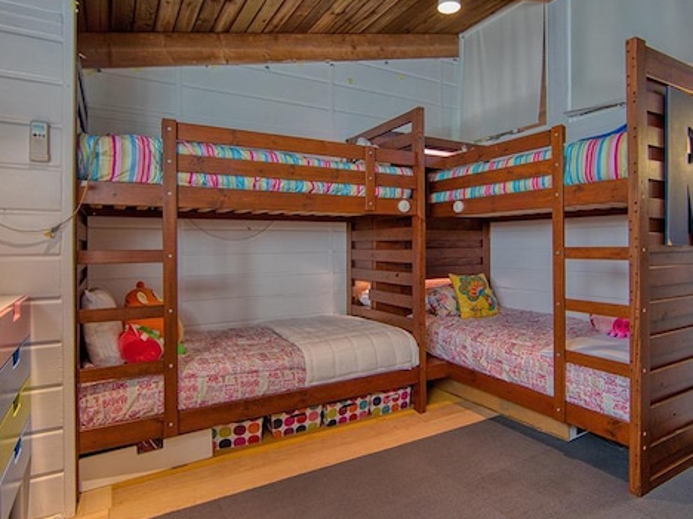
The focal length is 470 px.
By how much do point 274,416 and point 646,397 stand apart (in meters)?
1.97

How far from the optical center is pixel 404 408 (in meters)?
3.23

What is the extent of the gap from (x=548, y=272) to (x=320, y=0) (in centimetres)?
266

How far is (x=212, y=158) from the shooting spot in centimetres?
255

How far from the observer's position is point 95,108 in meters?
3.28

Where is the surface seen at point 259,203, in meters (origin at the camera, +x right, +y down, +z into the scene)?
(-0.48, -0.32, 2.68)

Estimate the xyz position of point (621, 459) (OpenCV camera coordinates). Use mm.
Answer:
(1435, 1042, 2390)

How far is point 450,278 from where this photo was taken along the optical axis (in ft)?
12.5

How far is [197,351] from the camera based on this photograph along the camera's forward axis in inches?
112

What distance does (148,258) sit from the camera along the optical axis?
2.39 m

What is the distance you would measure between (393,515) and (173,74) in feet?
10.4

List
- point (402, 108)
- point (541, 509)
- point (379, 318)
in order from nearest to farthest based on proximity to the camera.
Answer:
point (541, 509), point (379, 318), point (402, 108)

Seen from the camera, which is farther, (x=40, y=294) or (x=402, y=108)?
(x=402, y=108)

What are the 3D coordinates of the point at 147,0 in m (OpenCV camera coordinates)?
(-1.20, -1.58, 2.91)

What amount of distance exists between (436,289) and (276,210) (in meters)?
1.61

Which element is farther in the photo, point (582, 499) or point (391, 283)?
point (391, 283)

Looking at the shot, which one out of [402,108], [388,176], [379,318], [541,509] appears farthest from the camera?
[402,108]

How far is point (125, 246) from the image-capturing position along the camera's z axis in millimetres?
3330

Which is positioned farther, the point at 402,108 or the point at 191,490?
the point at 402,108

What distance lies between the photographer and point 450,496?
6.97ft

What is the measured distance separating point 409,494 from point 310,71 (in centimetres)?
323

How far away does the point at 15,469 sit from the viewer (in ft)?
5.80

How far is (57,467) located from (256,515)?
87 cm
